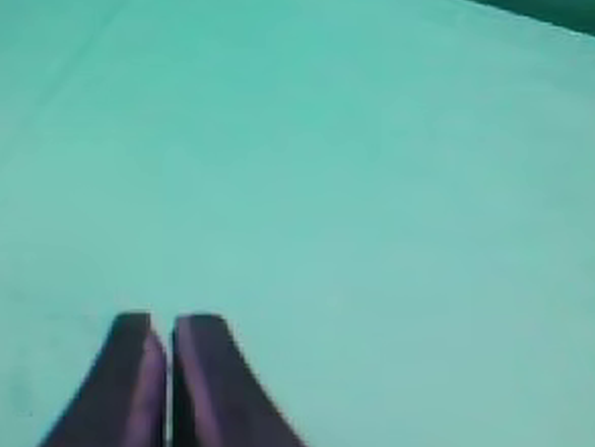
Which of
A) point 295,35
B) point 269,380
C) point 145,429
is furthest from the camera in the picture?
point 295,35

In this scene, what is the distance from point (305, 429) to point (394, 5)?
1.025 feet

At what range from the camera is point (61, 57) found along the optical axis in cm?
60.2

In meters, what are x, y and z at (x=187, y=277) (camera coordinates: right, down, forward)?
(-0.057, 0.028, 0.522)

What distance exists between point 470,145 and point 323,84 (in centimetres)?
9.4

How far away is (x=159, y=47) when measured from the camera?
619 millimetres

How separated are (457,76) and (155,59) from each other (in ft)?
0.62

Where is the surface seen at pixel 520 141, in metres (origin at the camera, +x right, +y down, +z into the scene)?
(0.131, -0.050, 0.612)

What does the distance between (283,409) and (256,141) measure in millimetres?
165

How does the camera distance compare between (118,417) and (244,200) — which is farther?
(244,200)

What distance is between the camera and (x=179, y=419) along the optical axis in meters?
0.10

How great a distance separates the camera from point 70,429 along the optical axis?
89 millimetres

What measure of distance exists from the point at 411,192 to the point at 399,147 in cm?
3.3

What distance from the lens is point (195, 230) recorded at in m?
0.54

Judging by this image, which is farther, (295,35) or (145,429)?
(295,35)

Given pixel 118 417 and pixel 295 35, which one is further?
pixel 295 35

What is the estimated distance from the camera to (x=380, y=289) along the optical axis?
0.54m

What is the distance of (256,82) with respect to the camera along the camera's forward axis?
0.61 meters

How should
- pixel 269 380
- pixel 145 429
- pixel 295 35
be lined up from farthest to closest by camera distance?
pixel 295 35 > pixel 269 380 > pixel 145 429

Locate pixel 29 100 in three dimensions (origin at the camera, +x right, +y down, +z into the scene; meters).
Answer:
(-0.159, -0.072, 0.578)

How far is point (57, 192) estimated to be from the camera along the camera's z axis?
1.776 feet

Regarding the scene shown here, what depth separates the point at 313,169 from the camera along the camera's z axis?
1.893 ft

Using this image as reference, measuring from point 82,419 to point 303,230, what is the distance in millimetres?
461
